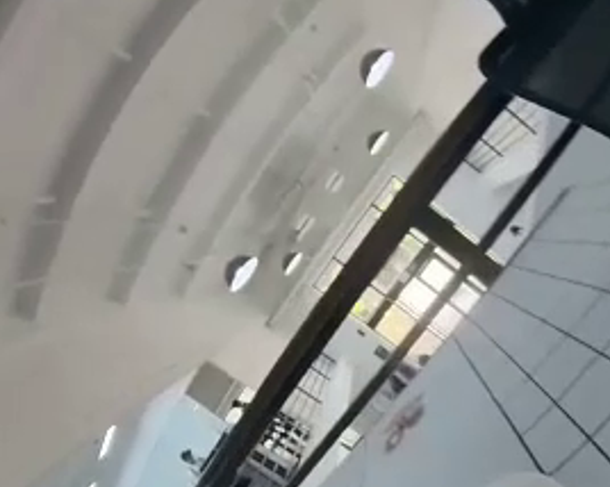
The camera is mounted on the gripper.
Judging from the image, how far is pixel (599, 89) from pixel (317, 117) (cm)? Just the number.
579.2
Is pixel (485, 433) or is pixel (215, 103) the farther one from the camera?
pixel (215, 103)
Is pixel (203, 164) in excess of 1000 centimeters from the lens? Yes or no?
no
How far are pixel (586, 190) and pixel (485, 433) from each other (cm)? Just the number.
49.1
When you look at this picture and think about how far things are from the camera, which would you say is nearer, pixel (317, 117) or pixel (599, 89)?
pixel (599, 89)
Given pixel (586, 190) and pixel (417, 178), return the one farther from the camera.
pixel (417, 178)
